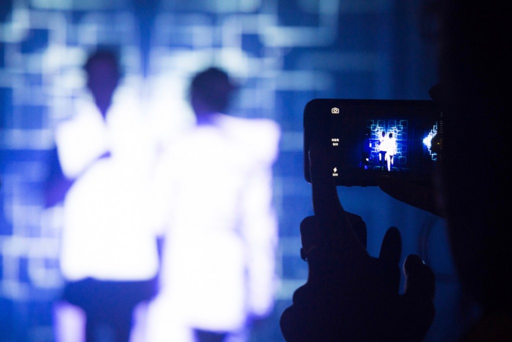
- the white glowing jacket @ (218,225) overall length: 0.8 m.
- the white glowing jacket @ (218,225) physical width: 0.4 m.
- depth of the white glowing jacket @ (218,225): 2.2 m.
